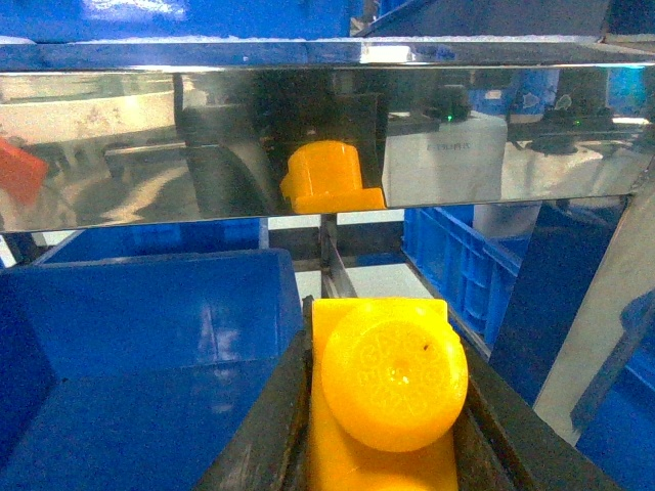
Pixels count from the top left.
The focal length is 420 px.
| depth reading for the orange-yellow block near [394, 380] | 69 mm |
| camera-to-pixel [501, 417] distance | 65 mm |
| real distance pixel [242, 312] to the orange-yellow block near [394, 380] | 512 mm |
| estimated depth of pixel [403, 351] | 71 mm |
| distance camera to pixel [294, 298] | 439 mm |
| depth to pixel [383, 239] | 1032 mm |
